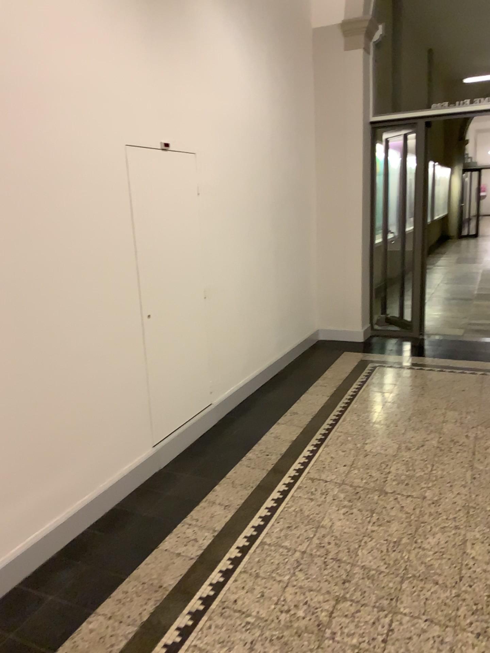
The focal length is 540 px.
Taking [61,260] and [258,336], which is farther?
[258,336]

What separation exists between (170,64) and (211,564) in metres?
2.56

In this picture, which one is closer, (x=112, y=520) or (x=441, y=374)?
(x=112, y=520)

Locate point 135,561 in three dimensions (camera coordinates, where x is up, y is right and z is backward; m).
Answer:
(-1.00, -0.45, -2.23)

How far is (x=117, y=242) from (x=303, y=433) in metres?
1.66

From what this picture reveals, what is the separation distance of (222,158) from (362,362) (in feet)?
7.32

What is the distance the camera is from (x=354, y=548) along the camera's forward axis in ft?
7.45

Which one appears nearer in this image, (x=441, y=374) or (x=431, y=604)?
(x=431, y=604)

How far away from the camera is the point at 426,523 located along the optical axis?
7.92 feet

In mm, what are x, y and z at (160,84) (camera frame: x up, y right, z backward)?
(1270, -449, -2922)

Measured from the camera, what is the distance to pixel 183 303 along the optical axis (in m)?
3.27

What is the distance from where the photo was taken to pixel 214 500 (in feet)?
8.80

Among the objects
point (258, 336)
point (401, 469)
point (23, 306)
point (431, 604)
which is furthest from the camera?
point (258, 336)

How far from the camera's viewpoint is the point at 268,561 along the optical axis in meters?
2.21

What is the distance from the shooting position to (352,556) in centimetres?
222

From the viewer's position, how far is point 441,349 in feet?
16.4

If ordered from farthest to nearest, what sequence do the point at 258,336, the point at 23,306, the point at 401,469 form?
the point at 258,336, the point at 401,469, the point at 23,306

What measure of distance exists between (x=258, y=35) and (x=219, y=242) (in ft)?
5.44

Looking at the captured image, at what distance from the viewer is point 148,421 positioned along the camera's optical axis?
9.84ft

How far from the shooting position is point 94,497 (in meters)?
2.58

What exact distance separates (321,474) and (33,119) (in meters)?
2.18

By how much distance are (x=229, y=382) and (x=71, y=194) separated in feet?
6.44

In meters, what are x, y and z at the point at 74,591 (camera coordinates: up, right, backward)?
(-1.04, -0.65, -2.07)
